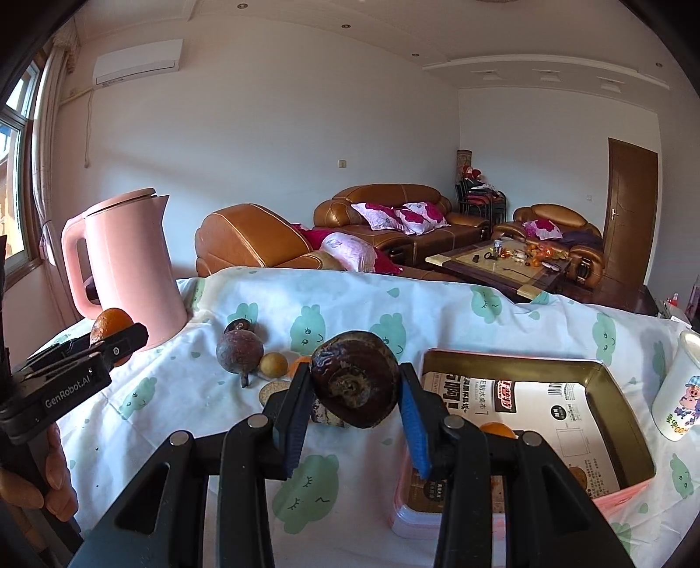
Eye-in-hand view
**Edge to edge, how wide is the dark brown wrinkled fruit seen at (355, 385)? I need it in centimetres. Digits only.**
3.4

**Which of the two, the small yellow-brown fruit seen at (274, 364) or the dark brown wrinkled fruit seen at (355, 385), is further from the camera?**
small yellow-brown fruit

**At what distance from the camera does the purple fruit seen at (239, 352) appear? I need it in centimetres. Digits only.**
24.6

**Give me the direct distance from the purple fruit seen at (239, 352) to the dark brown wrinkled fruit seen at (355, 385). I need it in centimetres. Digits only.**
18.4

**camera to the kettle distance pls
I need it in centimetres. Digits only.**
26.4

